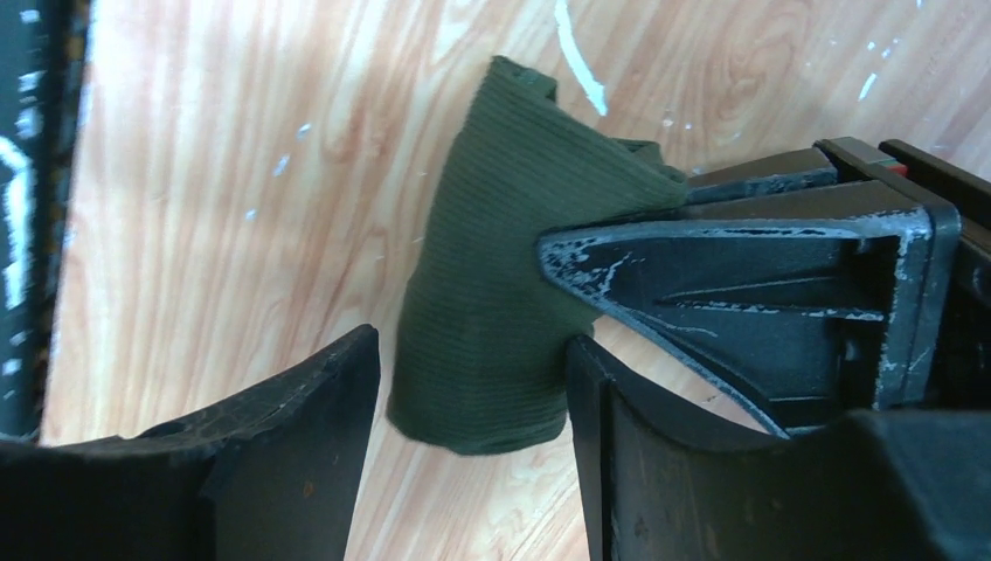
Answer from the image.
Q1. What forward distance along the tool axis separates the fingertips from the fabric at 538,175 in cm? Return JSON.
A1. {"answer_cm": 1.8}

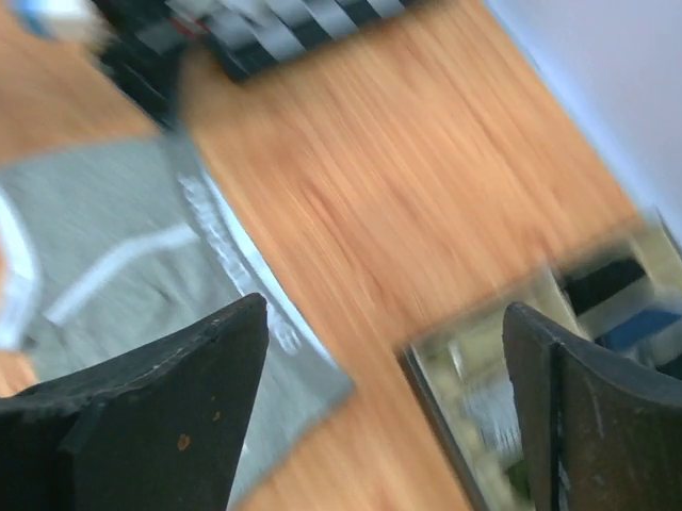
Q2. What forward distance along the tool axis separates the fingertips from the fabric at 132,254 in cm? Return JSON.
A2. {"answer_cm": 17.8}

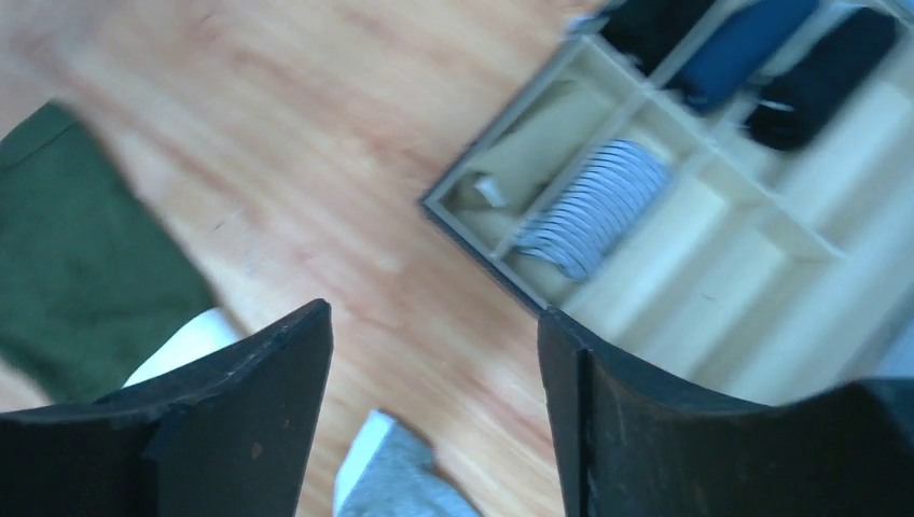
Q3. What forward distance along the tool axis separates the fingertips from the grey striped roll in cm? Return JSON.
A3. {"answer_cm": 12.1}

